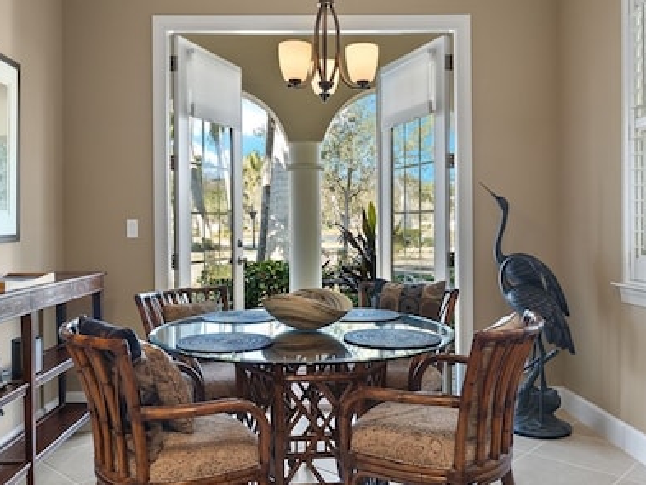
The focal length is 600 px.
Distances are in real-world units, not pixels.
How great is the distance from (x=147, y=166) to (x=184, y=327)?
1.55 meters

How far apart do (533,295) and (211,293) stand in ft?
5.94

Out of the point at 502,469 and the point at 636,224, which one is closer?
the point at 502,469

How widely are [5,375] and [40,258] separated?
2.72 feet

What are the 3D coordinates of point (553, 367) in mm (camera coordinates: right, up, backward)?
(1489, -807, -3887)

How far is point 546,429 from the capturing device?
3.35m

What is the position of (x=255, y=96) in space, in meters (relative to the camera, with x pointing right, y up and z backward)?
(-0.67, 1.45, -5.89)

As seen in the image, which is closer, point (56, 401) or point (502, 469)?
point (502, 469)

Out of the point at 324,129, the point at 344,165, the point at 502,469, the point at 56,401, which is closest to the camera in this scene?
the point at 502,469

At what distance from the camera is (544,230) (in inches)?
152

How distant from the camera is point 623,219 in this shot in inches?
124

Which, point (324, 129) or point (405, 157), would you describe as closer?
point (405, 157)

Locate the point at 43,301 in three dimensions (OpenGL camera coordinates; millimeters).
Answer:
(-1305, -275, -2782)

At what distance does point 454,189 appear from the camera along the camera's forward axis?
389 cm

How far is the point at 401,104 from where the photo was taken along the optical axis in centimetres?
420

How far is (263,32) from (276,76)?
6.51 feet

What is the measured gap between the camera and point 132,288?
3.81m

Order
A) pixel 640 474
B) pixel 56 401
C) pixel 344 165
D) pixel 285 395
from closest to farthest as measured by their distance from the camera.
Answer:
pixel 285 395, pixel 640 474, pixel 56 401, pixel 344 165

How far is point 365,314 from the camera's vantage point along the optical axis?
9.38 feet

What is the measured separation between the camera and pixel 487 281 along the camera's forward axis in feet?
12.7

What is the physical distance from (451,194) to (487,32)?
42.1 inches

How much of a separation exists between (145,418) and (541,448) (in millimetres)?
2267

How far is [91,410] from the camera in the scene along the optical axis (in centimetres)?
190
